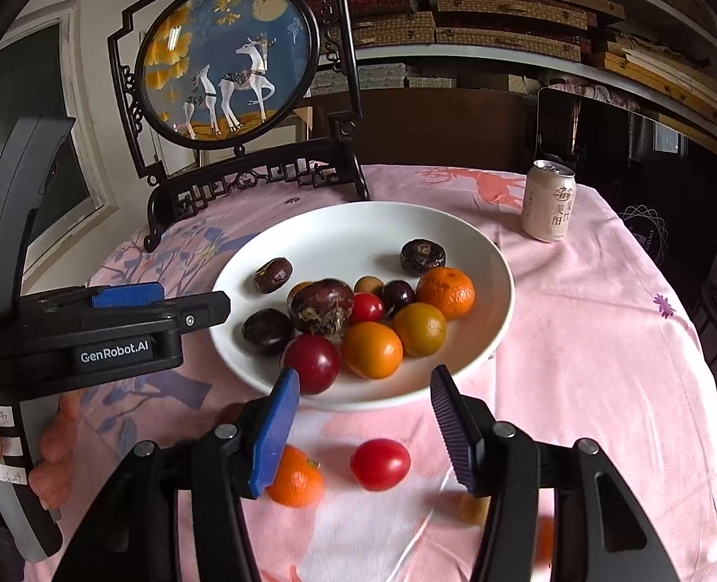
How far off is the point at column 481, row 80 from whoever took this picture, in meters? approximately 0.867 meters
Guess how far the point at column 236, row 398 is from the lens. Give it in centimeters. approximately 19.8 centimeters
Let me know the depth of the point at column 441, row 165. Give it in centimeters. approximately 100.4 centimeters
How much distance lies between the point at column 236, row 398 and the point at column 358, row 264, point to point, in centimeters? approximately 17.2 centimeters
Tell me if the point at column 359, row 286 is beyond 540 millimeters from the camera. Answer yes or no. no
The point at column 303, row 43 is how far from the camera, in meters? approximately 0.331 meters
